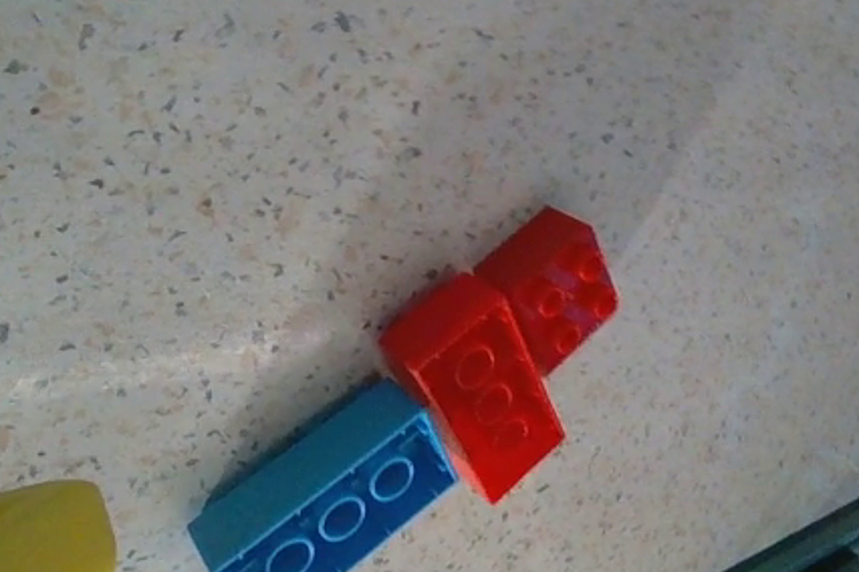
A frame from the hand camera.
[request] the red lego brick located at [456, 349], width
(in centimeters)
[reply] 3.2 cm
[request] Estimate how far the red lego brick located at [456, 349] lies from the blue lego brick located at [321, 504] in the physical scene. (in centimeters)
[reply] 5.2 cm
